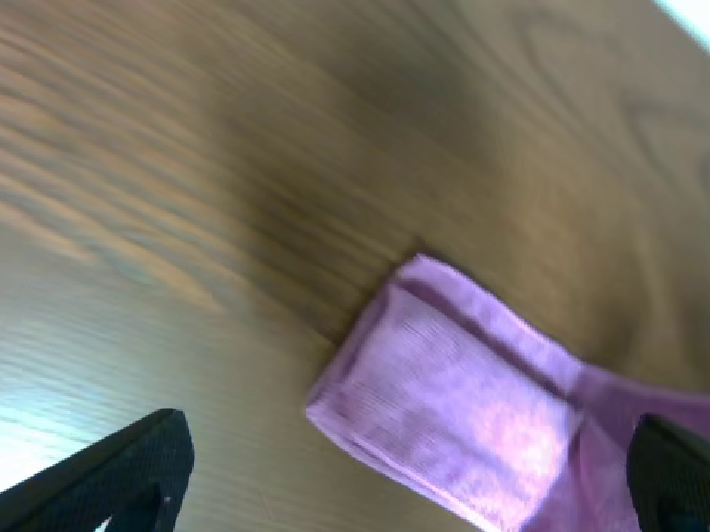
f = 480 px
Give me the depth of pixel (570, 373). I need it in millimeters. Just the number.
313

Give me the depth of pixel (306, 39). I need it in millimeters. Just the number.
266

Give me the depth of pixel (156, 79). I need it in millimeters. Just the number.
242

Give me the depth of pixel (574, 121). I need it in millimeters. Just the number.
324

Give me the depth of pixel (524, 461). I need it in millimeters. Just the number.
294

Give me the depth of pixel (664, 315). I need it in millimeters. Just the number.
344

